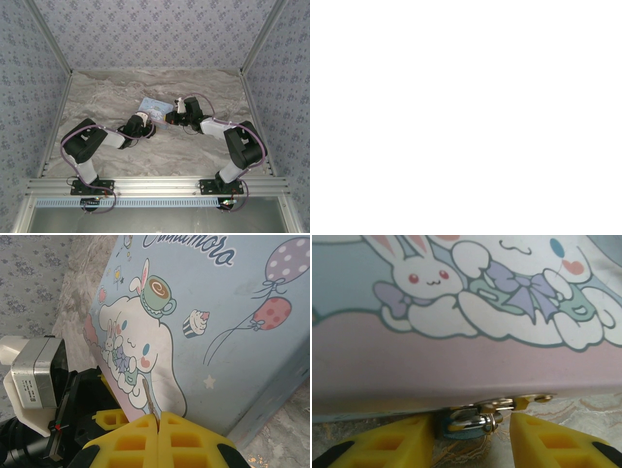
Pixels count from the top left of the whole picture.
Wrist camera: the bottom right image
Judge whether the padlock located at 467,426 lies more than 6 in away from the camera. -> no
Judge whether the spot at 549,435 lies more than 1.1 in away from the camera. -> yes
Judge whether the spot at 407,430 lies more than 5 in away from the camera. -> no
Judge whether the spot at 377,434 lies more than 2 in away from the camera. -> yes
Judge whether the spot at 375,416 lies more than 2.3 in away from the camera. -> yes
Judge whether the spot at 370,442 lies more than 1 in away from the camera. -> yes
